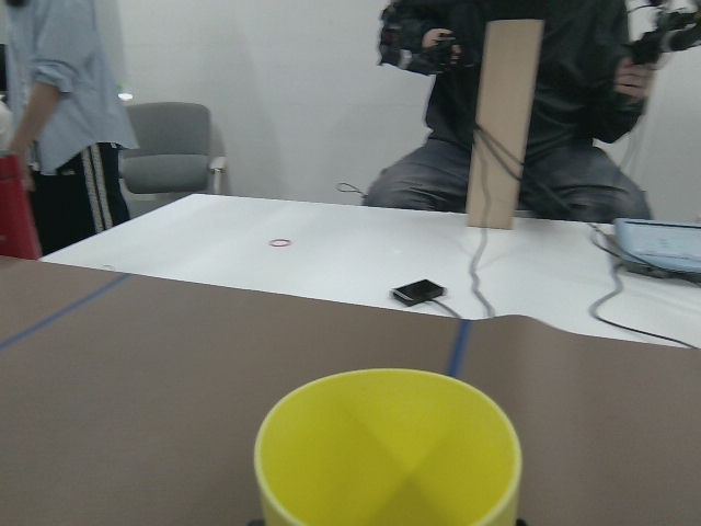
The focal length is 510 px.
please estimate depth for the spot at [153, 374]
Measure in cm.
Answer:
Estimated at 42.6 centimetres.
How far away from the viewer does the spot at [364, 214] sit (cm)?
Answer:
Depth: 103.1 centimetres.
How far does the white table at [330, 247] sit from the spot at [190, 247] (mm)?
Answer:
About 246 millimetres.
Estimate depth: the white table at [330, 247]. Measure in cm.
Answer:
87.7 centimetres from the camera.
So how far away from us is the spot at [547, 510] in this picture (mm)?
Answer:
I'd estimate 296 millimetres.
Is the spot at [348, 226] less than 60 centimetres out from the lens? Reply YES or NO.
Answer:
NO.
